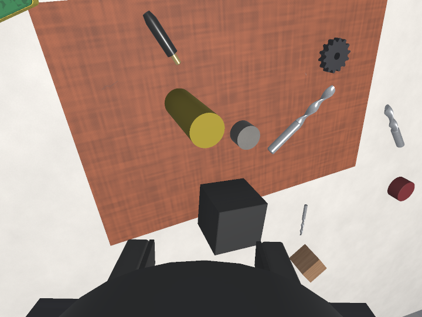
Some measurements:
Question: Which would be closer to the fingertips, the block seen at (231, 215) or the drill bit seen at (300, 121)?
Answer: the block

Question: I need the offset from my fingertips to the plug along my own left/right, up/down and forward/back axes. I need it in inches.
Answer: left: 1.6 in; up: 3.7 in; forward: 7.2 in

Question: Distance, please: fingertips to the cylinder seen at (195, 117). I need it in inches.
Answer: approximately 5.4 in

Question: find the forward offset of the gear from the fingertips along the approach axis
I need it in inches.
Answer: approximately 10.3 in

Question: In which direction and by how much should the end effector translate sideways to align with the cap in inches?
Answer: right: 1.6 in

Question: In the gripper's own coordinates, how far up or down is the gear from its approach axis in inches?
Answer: up: 3.3 in

